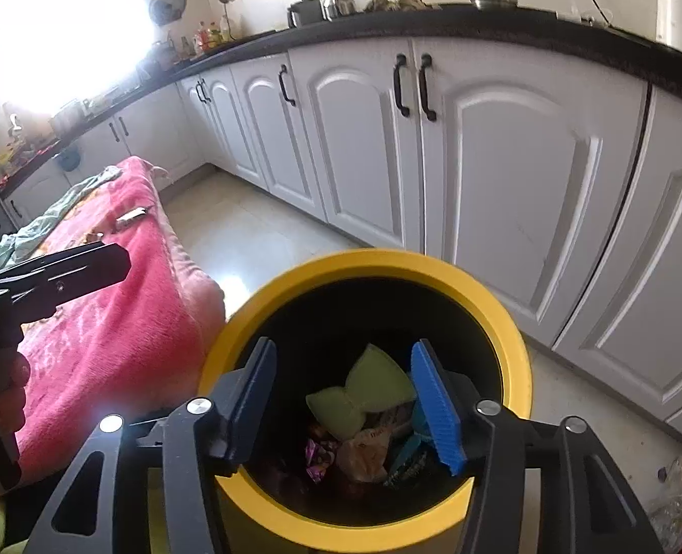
Camera-wise, the bin seen at [510, 336] or the spot at pixel [530, 213], which is closer?

Looks like the bin seen at [510, 336].

What's the front-to-back distance from the spot at pixel [376, 263] to the spot at pixel [307, 230], relative to the camera?

The spot at pixel [307, 230] is farther by 90.7 cm.

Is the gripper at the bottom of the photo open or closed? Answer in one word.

Open

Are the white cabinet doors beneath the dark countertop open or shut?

The white cabinet doors are shut.

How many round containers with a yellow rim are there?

There is one round container with a yellow rim.

Can you tell how far the spot at pixel [553, 89] is from the camera?

Close to 29.8 cm.

